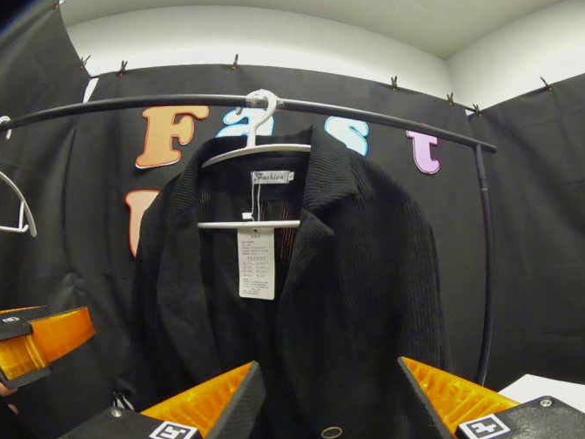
How far is pixel [477, 302] from me, looking through this camera? I need it in millimeters. No need to be exact. Just the number.

1071

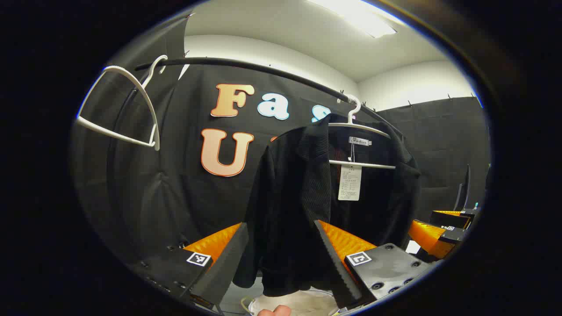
How far is the black rail seen at [246, 65] from me, looking through this camera? I need it in millimeters. No need to be exact. Just the number.

187

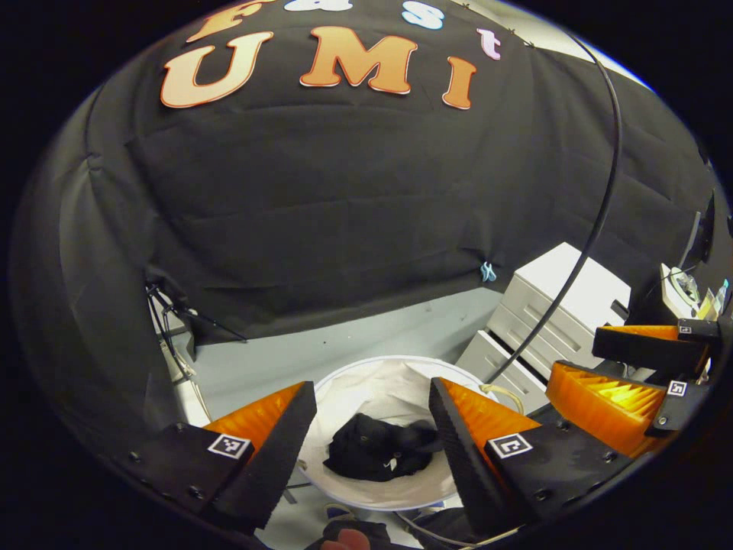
How far is pixel [225, 345] from me, looking through this camera? I need it in millimeters. No need to be exact. Just the number.

1140

